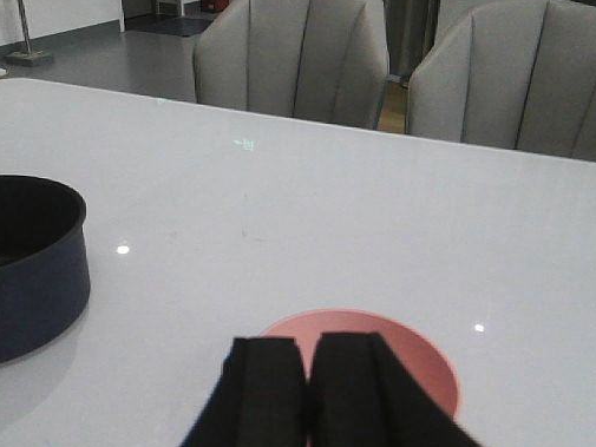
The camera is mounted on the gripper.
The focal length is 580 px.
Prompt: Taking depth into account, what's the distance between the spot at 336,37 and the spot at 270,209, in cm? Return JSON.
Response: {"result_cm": 81.4}

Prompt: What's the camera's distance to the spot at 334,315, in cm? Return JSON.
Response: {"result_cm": 41.9}

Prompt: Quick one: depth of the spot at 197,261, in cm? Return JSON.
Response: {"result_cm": 57.5}

